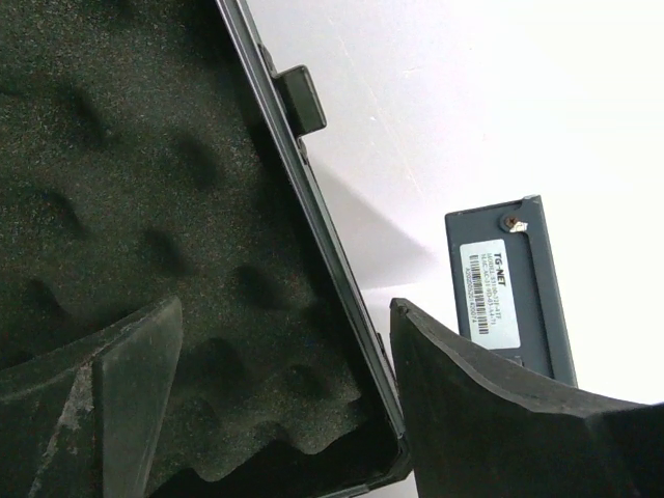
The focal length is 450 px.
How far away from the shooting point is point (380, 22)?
247 mm

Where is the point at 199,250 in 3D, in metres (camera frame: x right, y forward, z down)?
(-0.046, 0.153, 0.001)

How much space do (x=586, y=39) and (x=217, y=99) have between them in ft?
0.764

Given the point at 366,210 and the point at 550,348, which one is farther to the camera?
the point at 366,210

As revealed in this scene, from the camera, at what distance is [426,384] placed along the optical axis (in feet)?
0.336

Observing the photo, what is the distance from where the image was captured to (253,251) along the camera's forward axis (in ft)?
0.505

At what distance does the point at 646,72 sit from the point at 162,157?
0.296 m

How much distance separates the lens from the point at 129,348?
99 mm

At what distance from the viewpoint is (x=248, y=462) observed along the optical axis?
0.665ft

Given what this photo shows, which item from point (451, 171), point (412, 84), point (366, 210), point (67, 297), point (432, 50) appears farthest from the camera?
point (366, 210)

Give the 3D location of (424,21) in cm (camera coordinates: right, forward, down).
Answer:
(5.0, 24.7, -12.4)

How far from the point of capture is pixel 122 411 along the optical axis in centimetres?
9.6

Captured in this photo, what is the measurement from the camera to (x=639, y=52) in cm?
27.1

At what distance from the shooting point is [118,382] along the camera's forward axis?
0.093m

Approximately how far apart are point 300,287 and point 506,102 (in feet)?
0.732

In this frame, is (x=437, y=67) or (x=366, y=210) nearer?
(x=437, y=67)

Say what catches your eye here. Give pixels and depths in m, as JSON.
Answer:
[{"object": "foam", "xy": [60, 156], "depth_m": 0.134}]

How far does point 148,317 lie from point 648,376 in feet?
1.997
